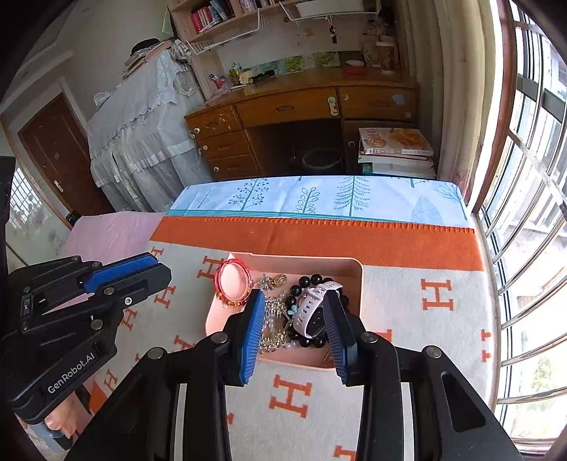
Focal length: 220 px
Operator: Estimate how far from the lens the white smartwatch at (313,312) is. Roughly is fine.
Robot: Approx. 22cm.
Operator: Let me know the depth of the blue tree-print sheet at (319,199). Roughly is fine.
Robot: Approx. 39cm.
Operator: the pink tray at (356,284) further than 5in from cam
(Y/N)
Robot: Y.
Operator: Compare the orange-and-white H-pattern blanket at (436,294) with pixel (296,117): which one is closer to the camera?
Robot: The orange-and-white H-pattern blanket at (436,294).
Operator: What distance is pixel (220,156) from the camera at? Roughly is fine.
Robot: Approx. 117cm.
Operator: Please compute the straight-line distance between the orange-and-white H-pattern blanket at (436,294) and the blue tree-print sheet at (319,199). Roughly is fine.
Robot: Approx. 25cm.
